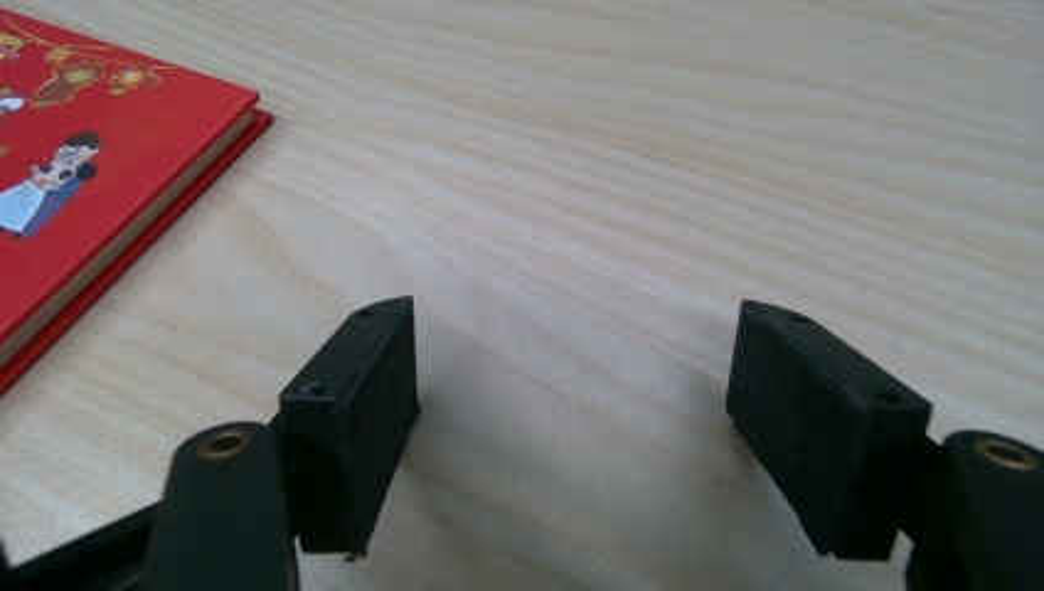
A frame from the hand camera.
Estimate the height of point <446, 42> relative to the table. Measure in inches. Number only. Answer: 0.0
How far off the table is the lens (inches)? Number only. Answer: 4.0
